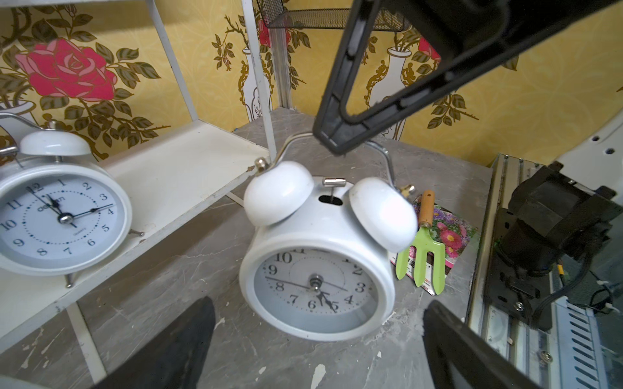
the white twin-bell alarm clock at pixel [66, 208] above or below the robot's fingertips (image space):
above
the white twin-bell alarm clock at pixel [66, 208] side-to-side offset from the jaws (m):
left by 0.18
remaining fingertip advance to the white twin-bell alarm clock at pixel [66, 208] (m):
0.07
